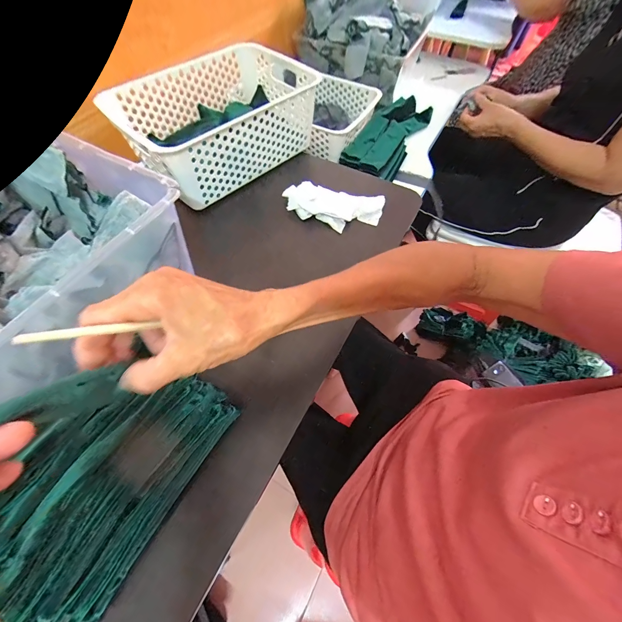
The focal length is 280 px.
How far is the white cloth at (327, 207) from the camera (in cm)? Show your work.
Opposite edges: (281, 195), (381, 214)
Physical span: about 16.6 cm
Span in pixels = sqrt((381 - 281)^2 + (214 - 195)^2) = 102 px
Distance = focal length * physical span / span in pixels = 280 * 16.6 / 102 = 45.6 cm
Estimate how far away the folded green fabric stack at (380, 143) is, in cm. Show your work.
Opposite edges: (412, 95), (363, 172)
Physical span: about 22.2 cm
Span in pixels = sqrt((412 - 363)^2 + (172 - 95)^2) = 91 px
Distance = focal length * physical span / span in pixels = 280 * 22.2 / 91 = 68.3 cm
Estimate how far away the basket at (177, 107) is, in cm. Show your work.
Opposite edges: (141, 159), (304, 64)
Physical span: about 32.3 cm
Span in pixels = sqrt((304 - 141)^2 + (159 - 64)^2) = 189 px
Distance = focal length * physical span / span in pixels = 280 * 32.3 / 189 = 47.9 cm
